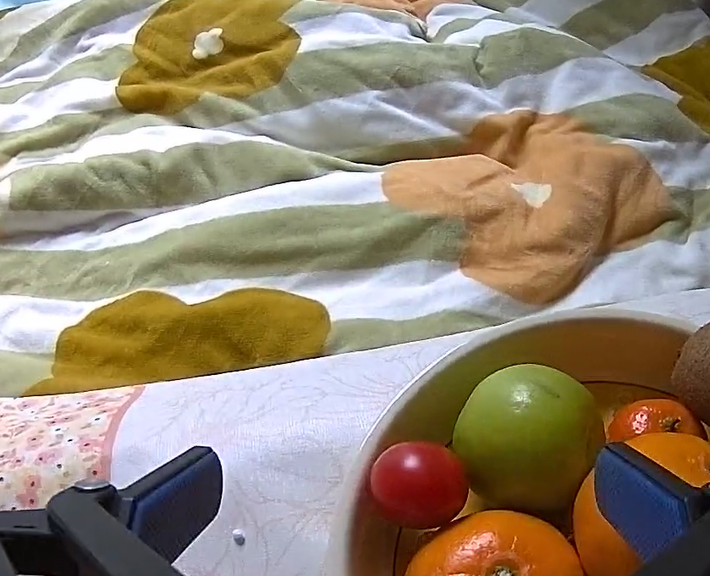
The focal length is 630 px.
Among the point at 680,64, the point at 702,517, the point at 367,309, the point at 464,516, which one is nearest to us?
the point at 702,517

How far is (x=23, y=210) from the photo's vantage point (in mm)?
647

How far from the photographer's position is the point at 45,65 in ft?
2.828

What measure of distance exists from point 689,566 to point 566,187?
569 millimetres

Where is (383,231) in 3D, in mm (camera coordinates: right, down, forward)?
(25, -51, 570)

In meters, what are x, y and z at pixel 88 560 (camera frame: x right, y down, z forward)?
(-0.038, 0.038, 0.078)

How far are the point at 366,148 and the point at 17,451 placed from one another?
0.497 m

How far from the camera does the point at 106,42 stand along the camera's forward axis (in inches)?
33.54

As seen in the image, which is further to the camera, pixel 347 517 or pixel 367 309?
pixel 367 309

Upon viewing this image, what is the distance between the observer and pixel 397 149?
0.668 m

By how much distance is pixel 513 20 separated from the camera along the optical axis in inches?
31.12

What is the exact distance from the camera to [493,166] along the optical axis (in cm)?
64.0

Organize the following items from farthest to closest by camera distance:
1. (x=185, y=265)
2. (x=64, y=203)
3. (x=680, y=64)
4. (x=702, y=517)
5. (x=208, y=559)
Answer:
1. (x=680, y=64)
2. (x=64, y=203)
3. (x=185, y=265)
4. (x=208, y=559)
5. (x=702, y=517)

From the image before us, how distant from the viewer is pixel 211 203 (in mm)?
628

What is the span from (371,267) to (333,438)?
31.2 cm

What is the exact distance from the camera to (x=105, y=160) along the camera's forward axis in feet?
2.224

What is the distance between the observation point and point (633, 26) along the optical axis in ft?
2.686

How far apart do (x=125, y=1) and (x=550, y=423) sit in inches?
37.22

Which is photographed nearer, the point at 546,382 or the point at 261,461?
the point at 546,382

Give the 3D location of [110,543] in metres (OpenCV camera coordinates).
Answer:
(-0.036, 0.036, 0.081)

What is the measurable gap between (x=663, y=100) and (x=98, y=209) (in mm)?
653

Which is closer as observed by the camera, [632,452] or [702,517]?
[702,517]

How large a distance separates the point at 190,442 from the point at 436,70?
564 millimetres
